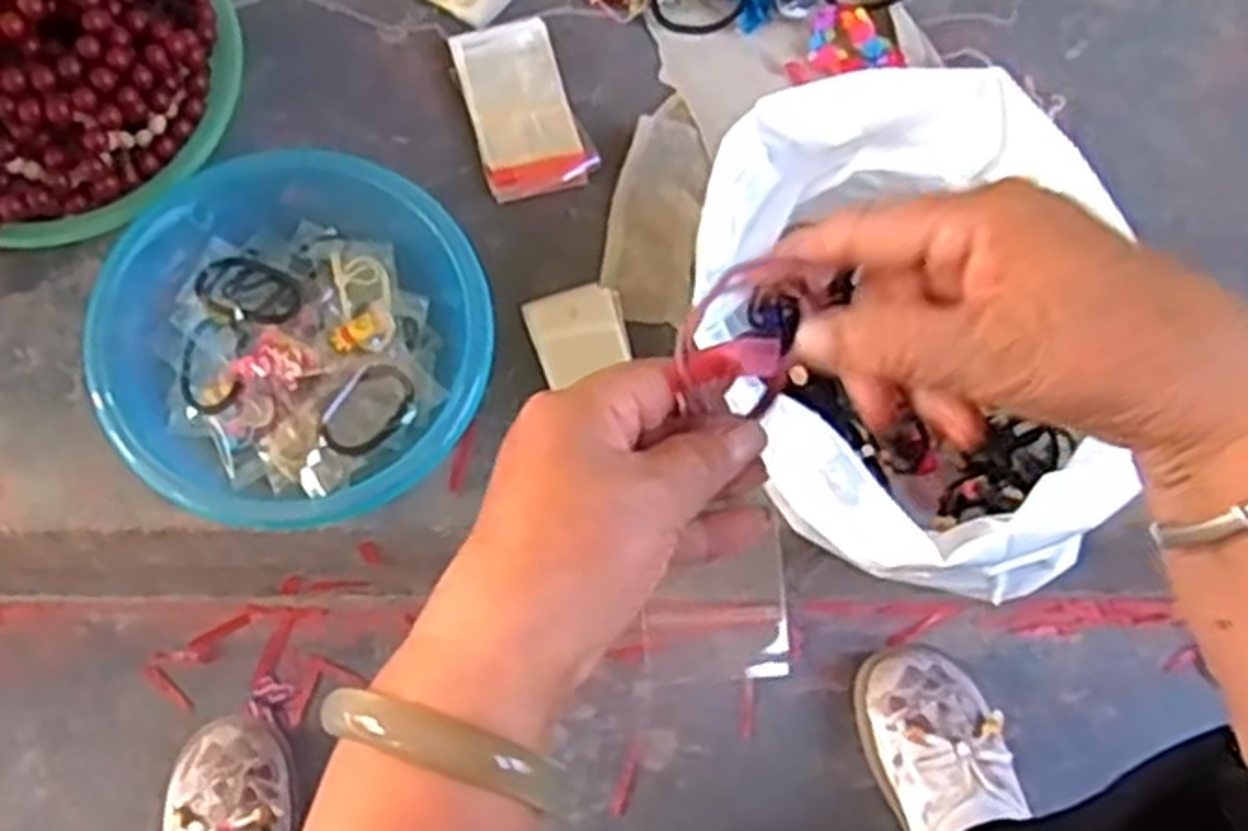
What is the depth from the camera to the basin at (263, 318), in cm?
66.2
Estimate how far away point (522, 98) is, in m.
0.727
